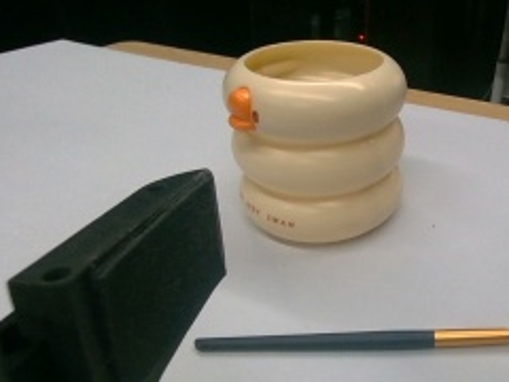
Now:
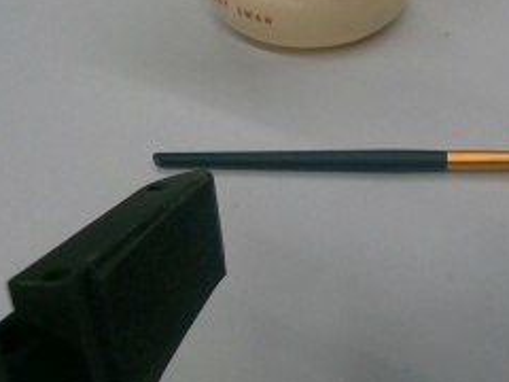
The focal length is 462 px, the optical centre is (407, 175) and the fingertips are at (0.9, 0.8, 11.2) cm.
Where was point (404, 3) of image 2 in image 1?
[398, 203]
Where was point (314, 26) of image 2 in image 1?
[327, 227]
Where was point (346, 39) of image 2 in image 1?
[352, 234]
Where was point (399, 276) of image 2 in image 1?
out of view
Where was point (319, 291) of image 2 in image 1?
out of view
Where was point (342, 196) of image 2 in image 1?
[348, 373]
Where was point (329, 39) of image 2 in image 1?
[339, 235]
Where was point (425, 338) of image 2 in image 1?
out of view
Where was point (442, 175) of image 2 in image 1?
[430, 351]
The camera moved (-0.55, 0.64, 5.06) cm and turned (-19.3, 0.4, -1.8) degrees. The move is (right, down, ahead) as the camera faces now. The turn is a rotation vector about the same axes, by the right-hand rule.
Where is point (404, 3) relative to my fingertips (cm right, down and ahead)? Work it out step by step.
Match in image 1: (398, 203)
Lens distortion: small
Without the rotation = (398, 203) rotated by (19.3, -0.4, 1.8) degrees = (396, 44)
Disparity in y = 44 - 3 = 41 px
Pixels from centre = 44 - 175 = -131 px
Depth = (focal length · move down - pixels from centre · move ahead) / disparity = (462 · 0.64 - (-131) · 5.06) / 41 = (295.68 - (-662.86)) / 41 = 958.54 / 41 = 23.4 cm
Right of the camera = (x - centre x) · depth / focal length = (404 - 407) · 23.4 / 462 = -0.2 cm
Down from the camera = (y - centre y) · depth / focal length = (3 - 175) · 23.4 / 462 = -8.7 cm
From the fingertips = (right, down, depth) - fingertips = (-0.2, -8.7, 23.4) - (0.9, 0.8, 11.2) = (-1.1, -9.5, 12.2) cm
Between the fingers? no
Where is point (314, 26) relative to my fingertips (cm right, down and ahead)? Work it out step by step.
Match in image 1: (327, 227)
Lens distortion: small
Without the rotation = (327, 227) rotated by (19.3, -0.4, 1.8) degrees = (323, 67)
Disparity in y = 67 - 26 = 41 px
Pixels from centre = 67 - 175 = -108 px
Depth = (focal length · move down - pixels from centre · move ahead) / disparity = (462 · 0.64 - (-108) · 5.06) / 41 = (295.68 - (-546.48)) / 41 = 842.16 / 41 = 20.5 cm
Right of the camera = (x - centre x) · depth / focal length = (314 - 407) · 20.5 / 462 = -4.1 cm
Down from the camera = (y - centre y) · depth / focal length = (26 - 175) · 20.5 / 462 = -6.6 cm
From the fingertips = (right, down, depth) - fingertips = (-4.1, -6.6, 20.5) - (0.9, 0.8, 11.2) = (-5.0, -7.4, 9.3) cm
Between the fingers? no
